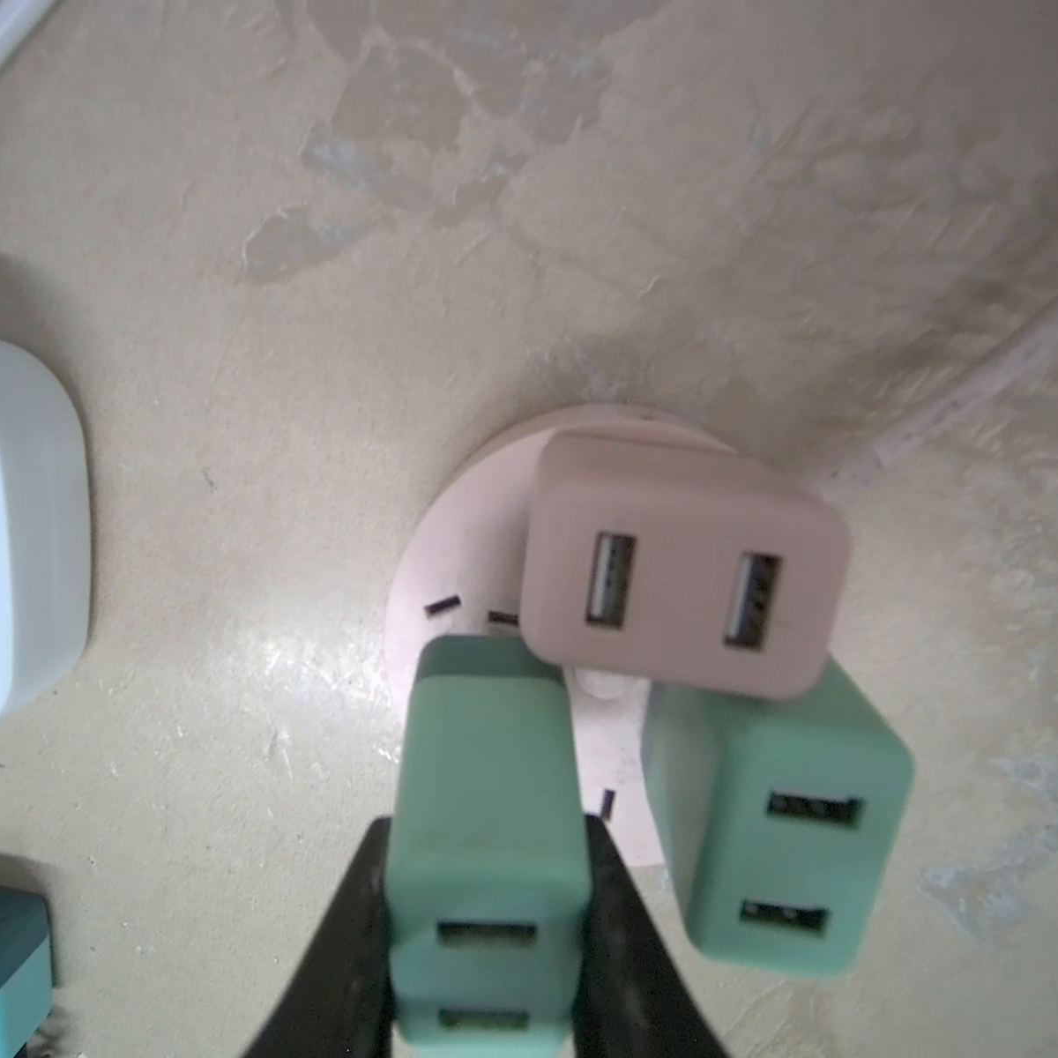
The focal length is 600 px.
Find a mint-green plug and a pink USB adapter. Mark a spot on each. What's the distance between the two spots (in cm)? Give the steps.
Mint-green plug: at (484, 778), depth ≈ 8.2 cm
Pink USB adapter: at (680, 567), depth ≈ 7.6 cm
Gap in the image plane ≈ 3.7 cm
Depth gap = 8.2 − 7.6 = 0.6 cm
Distance = √(gap in the image plane² + depth gap²) = √(3.7² + 0.6²) = 3.7 cm
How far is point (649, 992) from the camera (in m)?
0.062
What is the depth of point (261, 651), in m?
0.175
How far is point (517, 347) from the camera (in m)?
0.144
